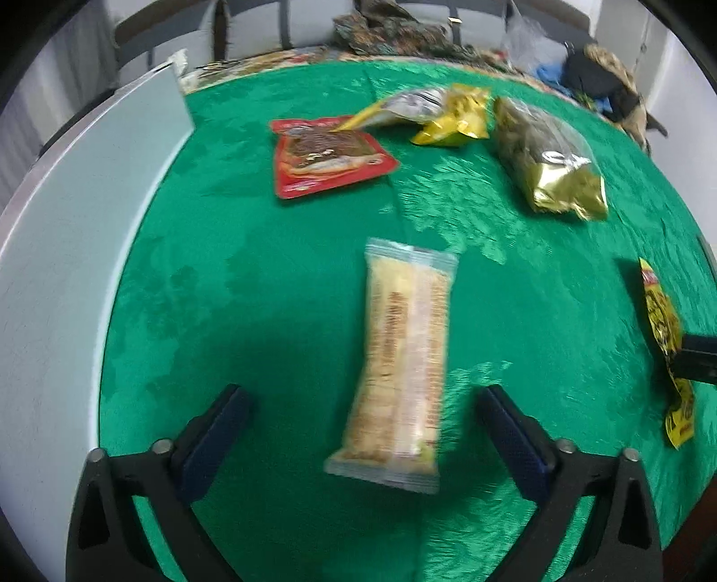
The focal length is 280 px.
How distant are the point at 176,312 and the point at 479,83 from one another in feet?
1.63

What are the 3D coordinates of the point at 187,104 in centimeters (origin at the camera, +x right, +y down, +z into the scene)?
(-28.4, -32.9, 29.0)

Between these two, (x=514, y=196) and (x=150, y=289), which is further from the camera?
(x=514, y=196)

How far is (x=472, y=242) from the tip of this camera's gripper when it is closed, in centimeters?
9.7

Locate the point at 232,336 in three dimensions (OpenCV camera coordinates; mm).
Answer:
(-63, 15, 123)

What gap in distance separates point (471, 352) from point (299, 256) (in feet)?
0.33

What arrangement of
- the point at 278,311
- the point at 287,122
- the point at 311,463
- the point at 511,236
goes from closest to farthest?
the point at 311,463 → the point at 278,311 → the point at 511,236 → the point at 287,122

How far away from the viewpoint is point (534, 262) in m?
0.14

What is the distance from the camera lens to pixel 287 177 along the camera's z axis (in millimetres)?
160

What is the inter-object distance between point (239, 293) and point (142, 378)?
76mm

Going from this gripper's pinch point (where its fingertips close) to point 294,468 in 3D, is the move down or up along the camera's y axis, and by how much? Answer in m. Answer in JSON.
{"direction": "down", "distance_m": 0.032}

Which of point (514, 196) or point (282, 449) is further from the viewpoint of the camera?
point (514, 196)

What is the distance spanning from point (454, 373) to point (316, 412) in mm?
62

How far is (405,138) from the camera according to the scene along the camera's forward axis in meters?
0.20

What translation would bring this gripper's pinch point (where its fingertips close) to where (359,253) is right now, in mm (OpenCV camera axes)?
(-1, -63, 13)

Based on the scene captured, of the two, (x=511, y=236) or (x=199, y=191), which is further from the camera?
(x=199, y=191)

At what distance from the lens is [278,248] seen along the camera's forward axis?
0.15 m

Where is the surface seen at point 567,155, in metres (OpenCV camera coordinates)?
(0.143, -0.105, 0.130)

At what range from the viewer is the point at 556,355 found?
0.381ft

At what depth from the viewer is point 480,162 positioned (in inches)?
7.35

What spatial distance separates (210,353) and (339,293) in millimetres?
71

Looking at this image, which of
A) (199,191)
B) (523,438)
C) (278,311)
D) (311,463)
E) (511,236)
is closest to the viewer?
(523,438)

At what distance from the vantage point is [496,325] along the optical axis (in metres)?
0.12

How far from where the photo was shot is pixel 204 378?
0.373 ft

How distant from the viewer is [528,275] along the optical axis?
13.8 cm

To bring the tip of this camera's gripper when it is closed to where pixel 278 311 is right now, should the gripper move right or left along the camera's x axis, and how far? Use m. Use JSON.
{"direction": "left", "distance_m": 0.040}

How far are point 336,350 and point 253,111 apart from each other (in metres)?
0.29
